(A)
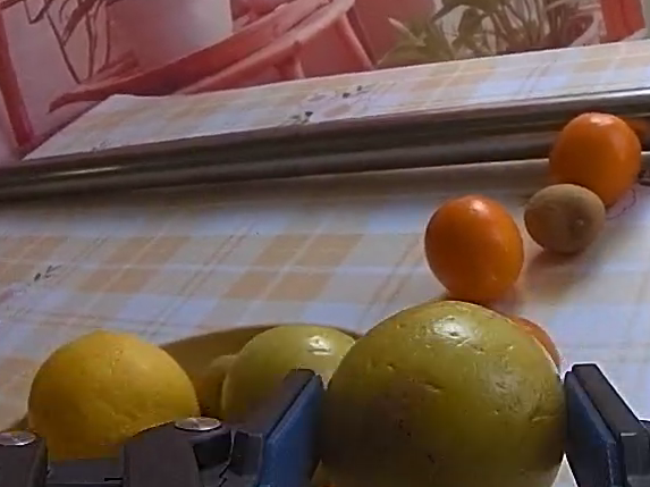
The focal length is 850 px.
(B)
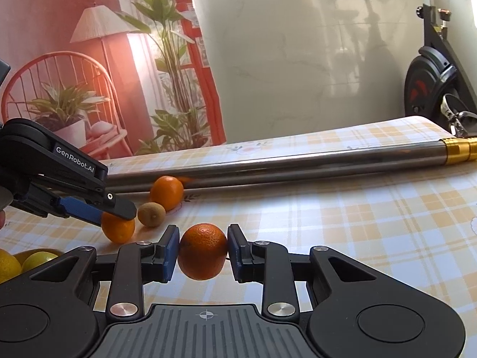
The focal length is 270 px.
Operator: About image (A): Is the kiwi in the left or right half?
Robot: right
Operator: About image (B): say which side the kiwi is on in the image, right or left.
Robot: left
